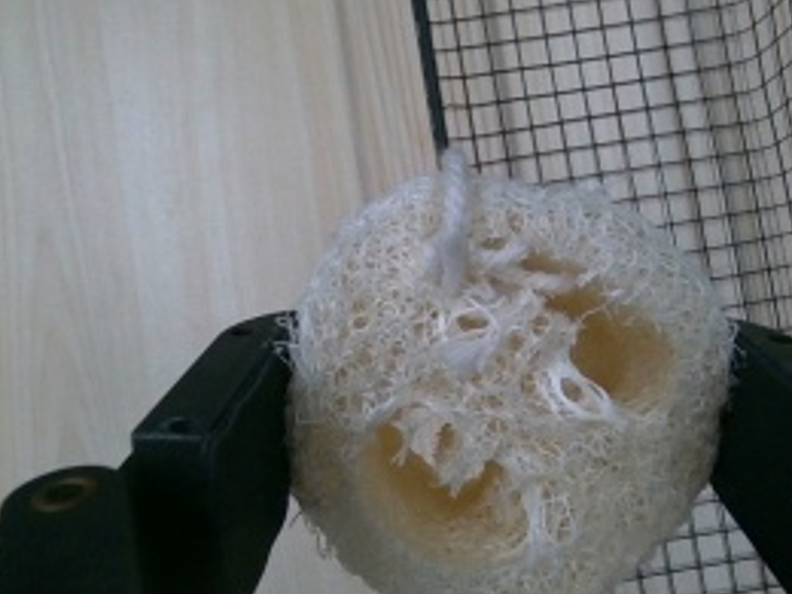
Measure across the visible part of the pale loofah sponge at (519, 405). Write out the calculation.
Actual size ≈ 5.0 cm
Edges: (292, 352), (713, 452)
Apparent size = √((713 - 292)² + (452 - 352)²) = 433 px
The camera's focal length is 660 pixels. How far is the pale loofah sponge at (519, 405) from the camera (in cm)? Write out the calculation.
Distance from the camera = focal length × actual size / apparent size = 660 × 5.0 / 433 = 7.6 cm
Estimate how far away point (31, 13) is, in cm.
28.7
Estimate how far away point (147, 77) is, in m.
0.29
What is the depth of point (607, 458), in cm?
7.4
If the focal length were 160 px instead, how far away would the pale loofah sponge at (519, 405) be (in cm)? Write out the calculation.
Distance from the camera = focal length × actual size / apparent size = 160 × 5.0 / 433 = 1.8 cm
